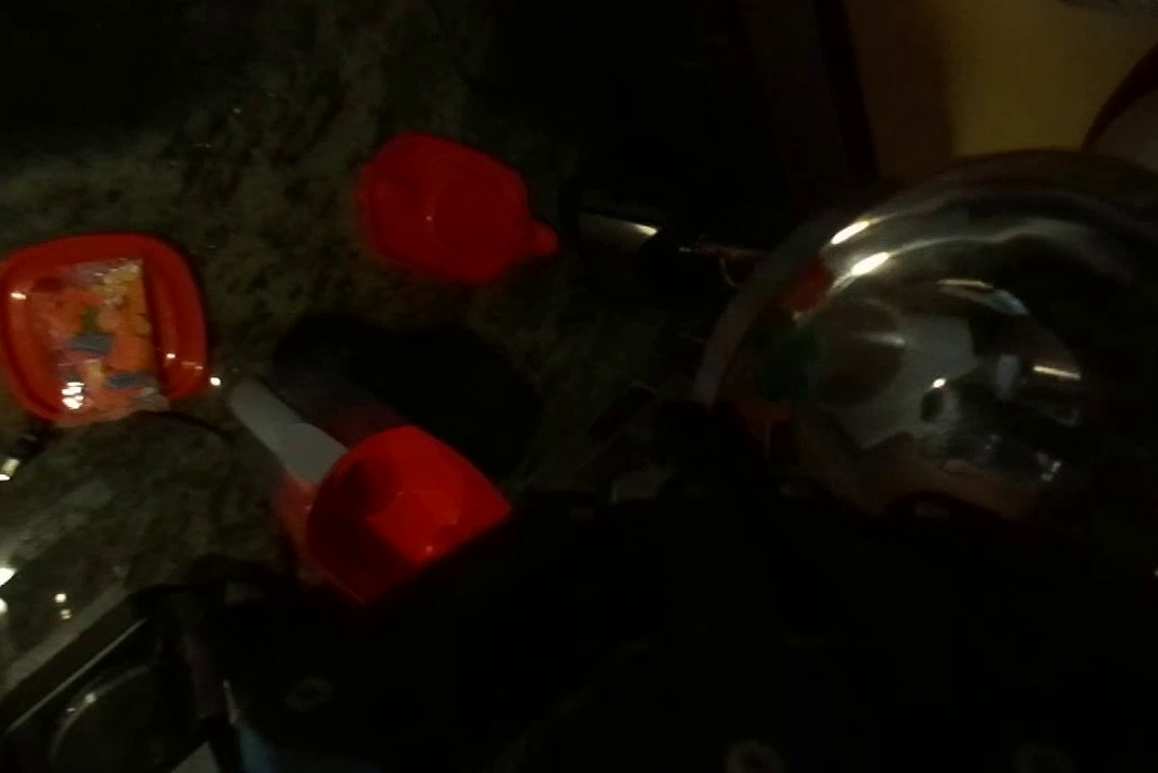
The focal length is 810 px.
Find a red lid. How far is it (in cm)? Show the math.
Position in the image: (451, 227)
Edges: (436, 278), (479, 151)
Apparent size = √((479 - 436)² + (278 - 151)²) = 134 px
Actual size ≈ 13.7 cm
Depth = focal length · actual size / apparent size = 810 · 13.7 / 134 = 82.8 cm
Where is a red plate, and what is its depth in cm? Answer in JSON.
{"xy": [171, 293], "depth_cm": 70.3}
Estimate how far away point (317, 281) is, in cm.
79.0
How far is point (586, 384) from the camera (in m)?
1.031
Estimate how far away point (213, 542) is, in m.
0.801
